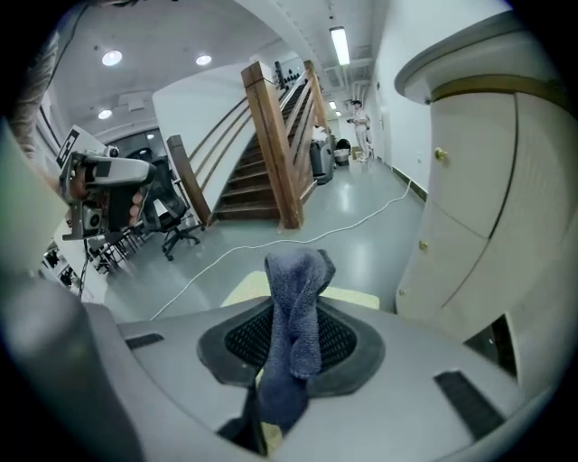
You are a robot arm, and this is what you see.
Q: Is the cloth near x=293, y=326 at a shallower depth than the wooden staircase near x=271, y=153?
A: yes
